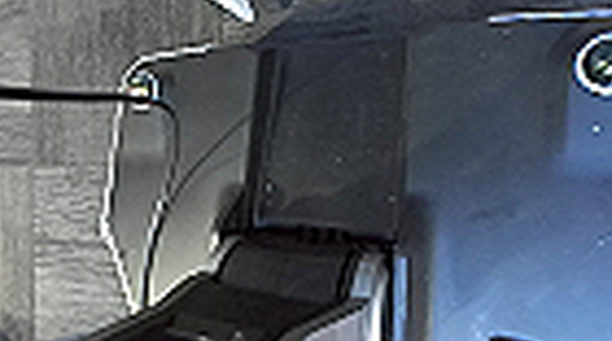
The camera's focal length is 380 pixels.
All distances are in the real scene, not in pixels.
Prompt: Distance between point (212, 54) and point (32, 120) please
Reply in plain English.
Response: That's roughly 79.4 centimeters.

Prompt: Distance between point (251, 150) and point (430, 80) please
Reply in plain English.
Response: That's roughly 22.7 centimeters.

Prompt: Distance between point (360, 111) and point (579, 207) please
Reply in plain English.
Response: That's roughly 24.3 centimeters.

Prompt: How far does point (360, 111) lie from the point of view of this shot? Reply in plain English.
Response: Its depth is about 46.8 centimeters.

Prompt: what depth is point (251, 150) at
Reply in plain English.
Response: It's 48.3 centimeters away.

